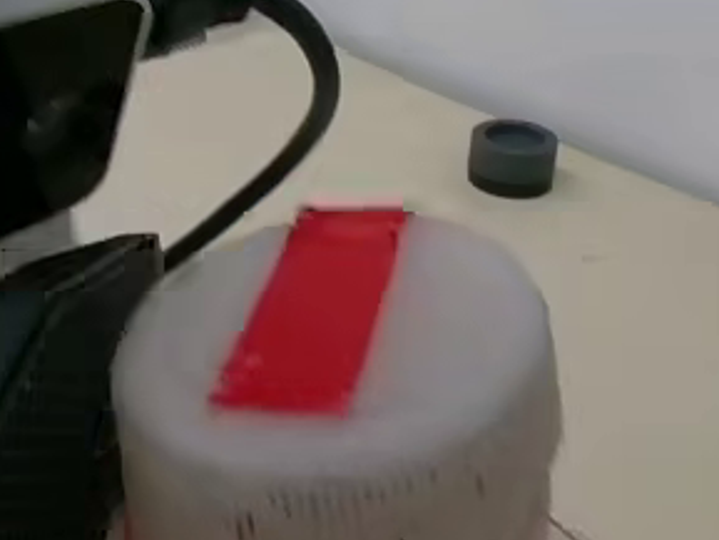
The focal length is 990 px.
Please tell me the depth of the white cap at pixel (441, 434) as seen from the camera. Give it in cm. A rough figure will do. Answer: 7
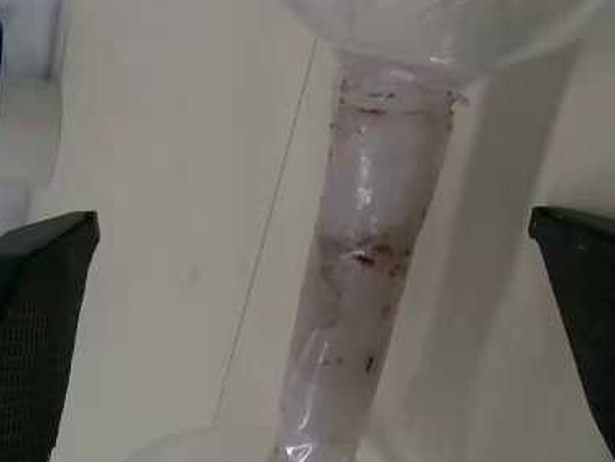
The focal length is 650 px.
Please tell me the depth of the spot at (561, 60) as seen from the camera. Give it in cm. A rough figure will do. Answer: 10
